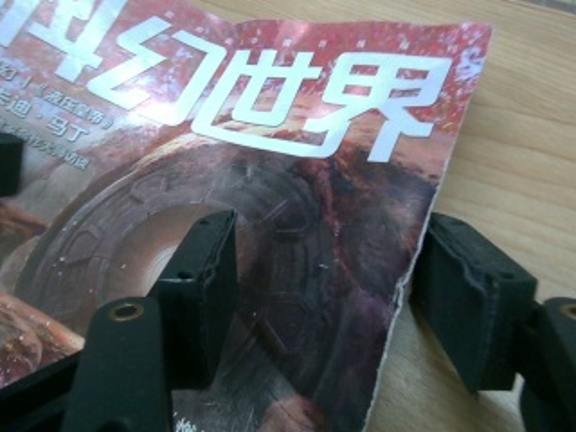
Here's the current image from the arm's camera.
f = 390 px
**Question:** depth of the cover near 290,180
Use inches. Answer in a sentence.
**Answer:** The photo places the cover near 290,180 at a depth of 3.8 in.

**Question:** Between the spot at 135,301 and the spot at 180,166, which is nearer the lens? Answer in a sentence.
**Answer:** Of the spot at 180,166 and the spot at 135,301, the camera is closer to the spot at 135,301.

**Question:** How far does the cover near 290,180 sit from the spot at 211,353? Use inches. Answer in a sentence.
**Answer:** Between the spot at 211,353 and the cover near 290,180, the distance is 1.7 in.

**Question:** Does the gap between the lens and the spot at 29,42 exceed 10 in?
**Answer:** no

